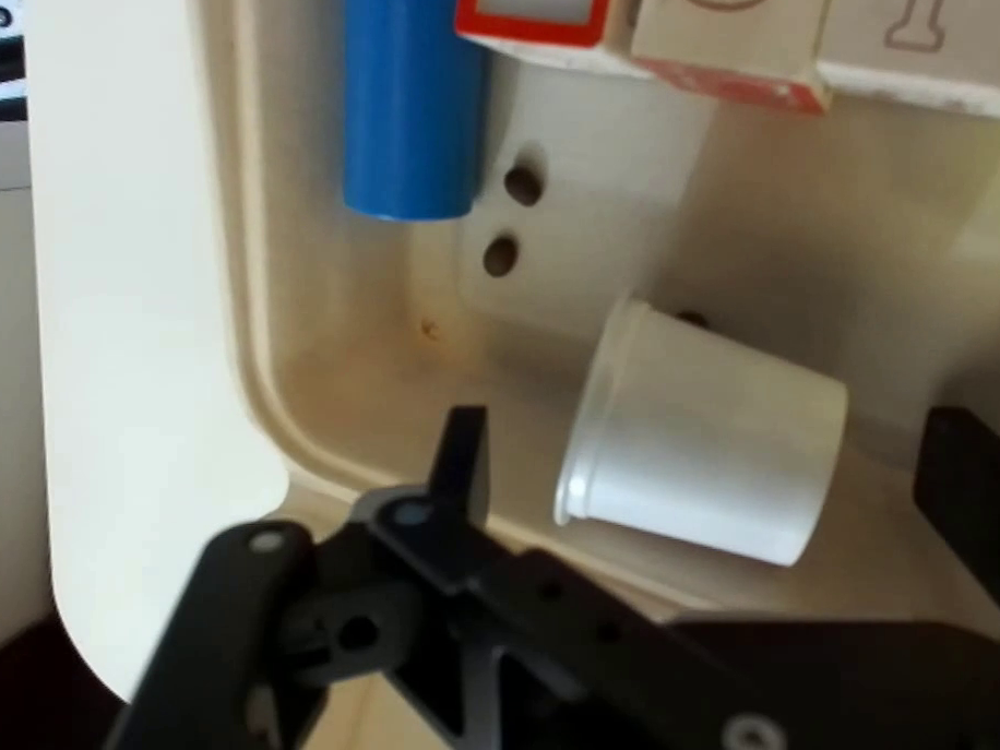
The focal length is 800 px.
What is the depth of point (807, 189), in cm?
15.7
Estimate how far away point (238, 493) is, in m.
0.280
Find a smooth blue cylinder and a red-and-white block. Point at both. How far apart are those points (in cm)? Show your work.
Smooth blue cylinder: at (415, 69), depth ≈ 16.5 cm
Red-and-white block: at (540, 11), depth ≈ 13.9 cm
Offset in the image plane ≈ 2.6 cm
Depth offset = 16.5 - 13.9 = 2.6 cm
Straight-line distance = sqrt(offset in the image plane^2 + depth offset^2) = sqrt(2.6^2 + 2.6^2) = 3.7 cm
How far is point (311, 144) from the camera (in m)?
0.182
